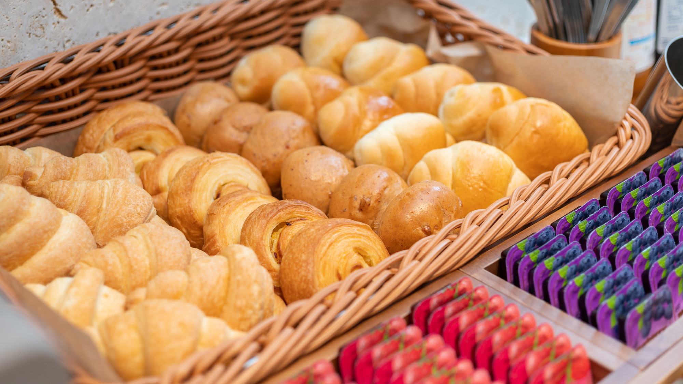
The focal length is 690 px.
depth difference (the crusty bread roll @ <470, 173> farther than the purple grape jam packet @ <649, 317>) = 0.148 m
the point at <506, 45> distance from lens = 0.729 m
true distance the purple grape jam packet @ <649, 317> to the crusty bread roll @ <470, 173> = 0.193 m
